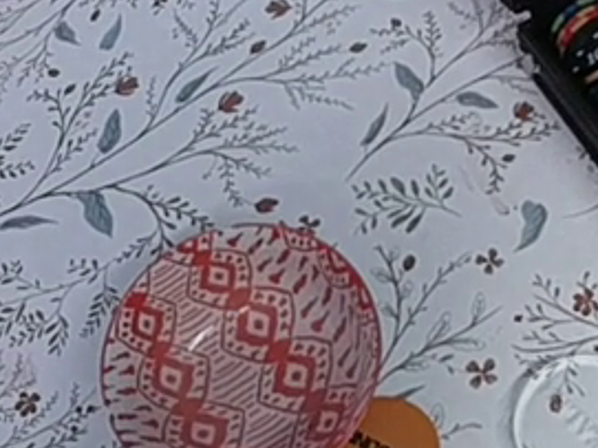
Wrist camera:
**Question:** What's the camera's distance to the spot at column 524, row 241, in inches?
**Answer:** 13.7 in

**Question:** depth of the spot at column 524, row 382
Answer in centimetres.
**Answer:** 31.6 cm

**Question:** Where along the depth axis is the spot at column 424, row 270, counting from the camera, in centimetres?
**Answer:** 35.4 cm

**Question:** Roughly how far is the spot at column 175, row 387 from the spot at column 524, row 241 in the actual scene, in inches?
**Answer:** 6.9 in

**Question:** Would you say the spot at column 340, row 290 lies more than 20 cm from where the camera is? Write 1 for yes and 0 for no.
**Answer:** 1

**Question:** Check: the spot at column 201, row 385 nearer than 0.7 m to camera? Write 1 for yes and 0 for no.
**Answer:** 1

